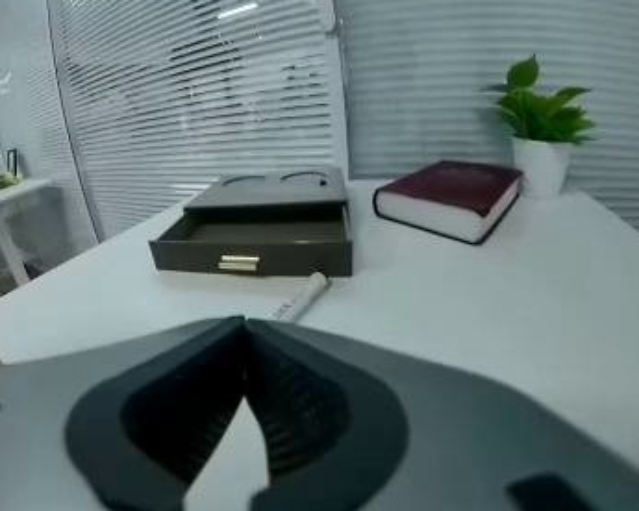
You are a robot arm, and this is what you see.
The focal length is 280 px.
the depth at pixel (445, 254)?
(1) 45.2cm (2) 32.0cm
2
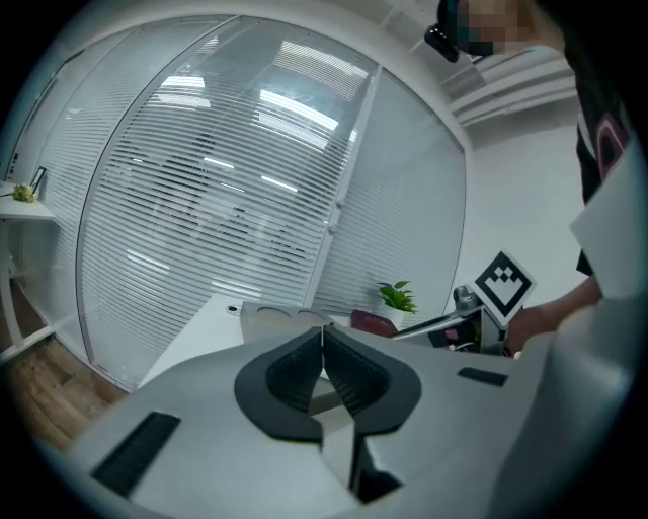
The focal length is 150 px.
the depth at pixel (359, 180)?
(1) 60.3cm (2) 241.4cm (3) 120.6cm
1
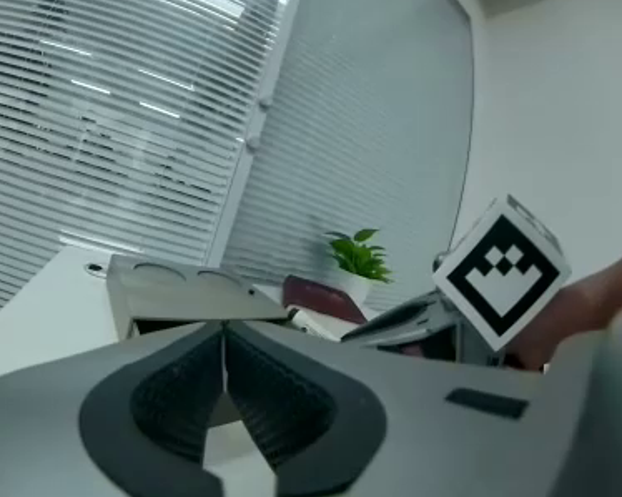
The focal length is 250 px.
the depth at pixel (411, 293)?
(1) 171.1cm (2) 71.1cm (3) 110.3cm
3
